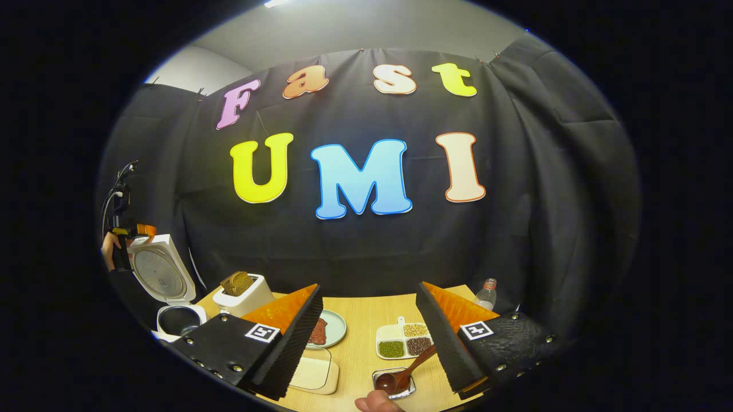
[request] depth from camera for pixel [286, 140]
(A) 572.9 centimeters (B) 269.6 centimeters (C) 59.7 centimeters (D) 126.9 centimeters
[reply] C
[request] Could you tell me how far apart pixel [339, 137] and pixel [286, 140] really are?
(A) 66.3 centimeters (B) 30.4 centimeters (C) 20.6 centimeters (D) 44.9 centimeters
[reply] C
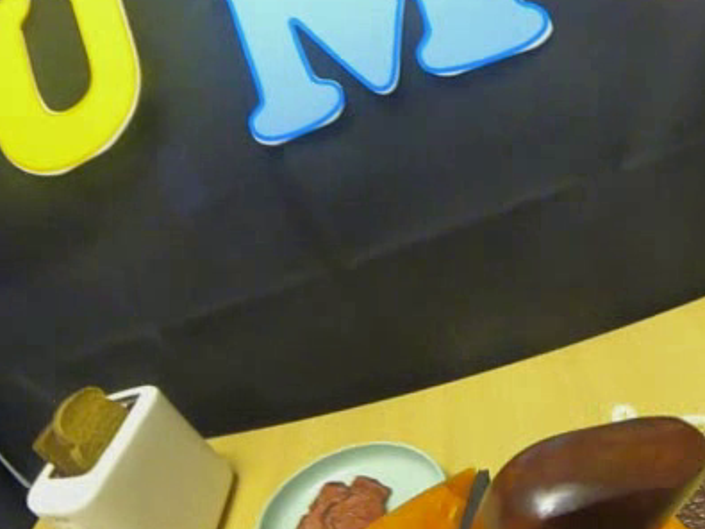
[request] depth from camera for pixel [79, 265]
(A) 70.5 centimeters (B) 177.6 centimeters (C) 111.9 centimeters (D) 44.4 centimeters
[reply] A
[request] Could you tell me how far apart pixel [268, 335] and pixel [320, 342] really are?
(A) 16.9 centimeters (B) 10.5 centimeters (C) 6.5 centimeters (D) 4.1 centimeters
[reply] C
